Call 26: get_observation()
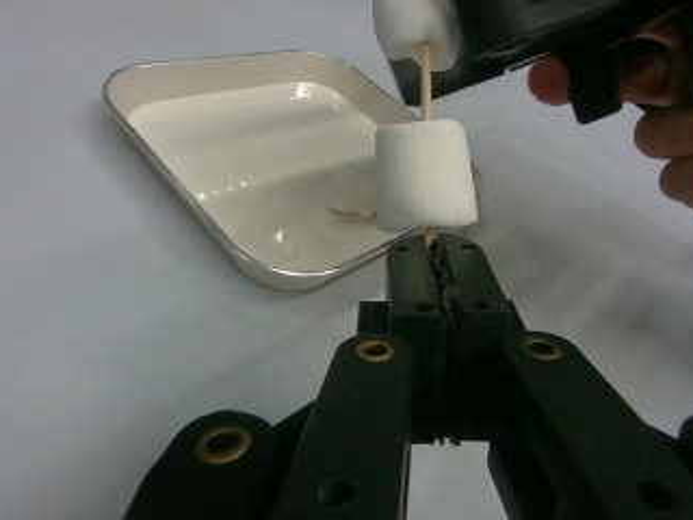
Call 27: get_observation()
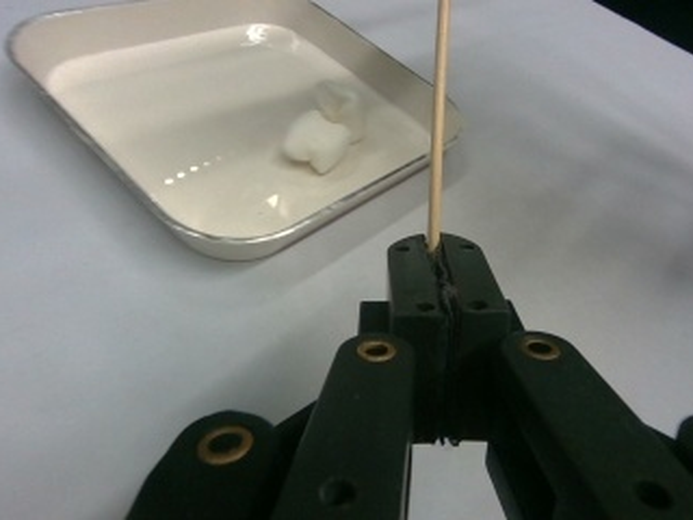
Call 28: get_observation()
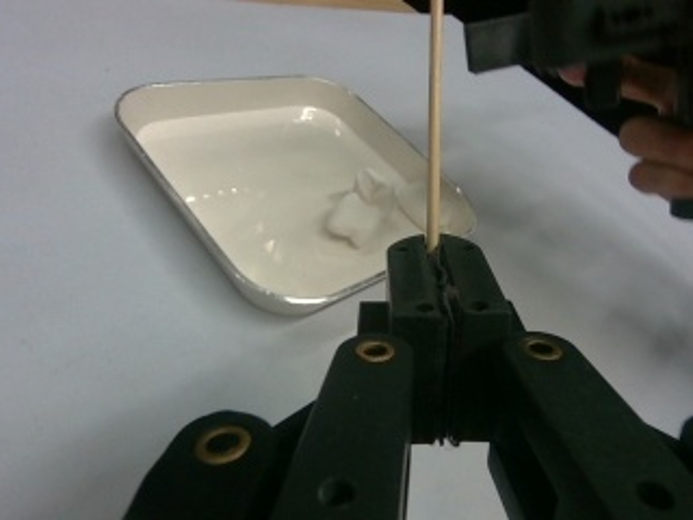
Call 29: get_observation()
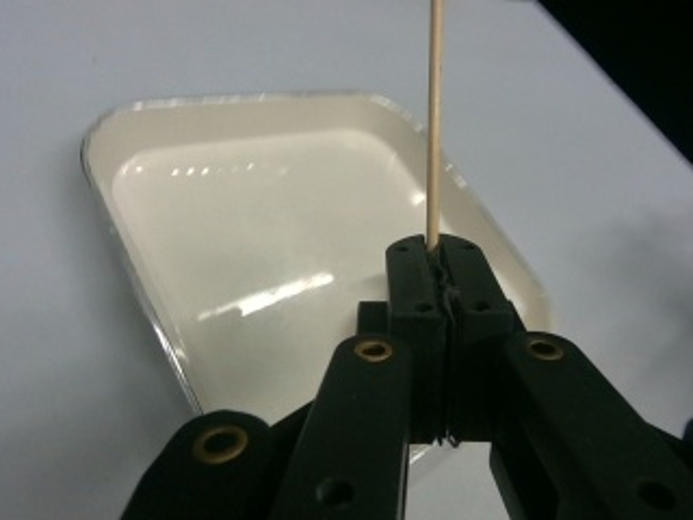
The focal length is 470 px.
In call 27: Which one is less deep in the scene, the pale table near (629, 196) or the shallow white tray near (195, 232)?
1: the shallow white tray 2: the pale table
1: the shallow white tray
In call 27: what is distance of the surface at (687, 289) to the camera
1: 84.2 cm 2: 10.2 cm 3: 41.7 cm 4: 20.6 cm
4: 20.6 cm
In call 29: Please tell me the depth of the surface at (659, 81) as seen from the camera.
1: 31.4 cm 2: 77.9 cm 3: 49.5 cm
3: 49.5 cm
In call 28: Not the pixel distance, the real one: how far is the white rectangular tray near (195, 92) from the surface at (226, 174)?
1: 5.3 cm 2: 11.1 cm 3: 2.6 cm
1: 5.3 cm
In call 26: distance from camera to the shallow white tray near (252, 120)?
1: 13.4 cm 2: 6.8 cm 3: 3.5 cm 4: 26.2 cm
4: 26.2 cm
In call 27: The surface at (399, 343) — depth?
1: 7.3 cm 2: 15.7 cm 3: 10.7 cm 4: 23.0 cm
1: 7.3 cm
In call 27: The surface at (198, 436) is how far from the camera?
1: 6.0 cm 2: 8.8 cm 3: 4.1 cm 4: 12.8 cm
1: 6.0 cm
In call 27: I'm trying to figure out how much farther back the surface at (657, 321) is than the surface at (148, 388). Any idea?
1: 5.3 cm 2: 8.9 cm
1: 5.3 cm
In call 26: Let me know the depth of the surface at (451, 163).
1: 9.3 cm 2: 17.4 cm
1: 9.3 cm
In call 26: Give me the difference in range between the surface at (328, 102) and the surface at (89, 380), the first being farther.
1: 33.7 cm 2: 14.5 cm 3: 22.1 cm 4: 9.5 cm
2: 14.5 cm
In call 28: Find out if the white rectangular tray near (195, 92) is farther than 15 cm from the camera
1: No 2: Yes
2: Yes
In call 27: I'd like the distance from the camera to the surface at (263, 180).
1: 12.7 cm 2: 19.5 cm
2: 19.5 cm
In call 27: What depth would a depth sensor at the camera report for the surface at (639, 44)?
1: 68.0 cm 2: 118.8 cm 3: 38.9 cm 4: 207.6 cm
3: 38.9 cm
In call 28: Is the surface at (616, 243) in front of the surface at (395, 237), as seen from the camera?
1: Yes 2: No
2: No
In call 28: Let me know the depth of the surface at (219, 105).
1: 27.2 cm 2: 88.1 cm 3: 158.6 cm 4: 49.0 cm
1: 27.2 cm
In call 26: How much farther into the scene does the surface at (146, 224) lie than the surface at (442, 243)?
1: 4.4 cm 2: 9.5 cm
2: 9.5 cm
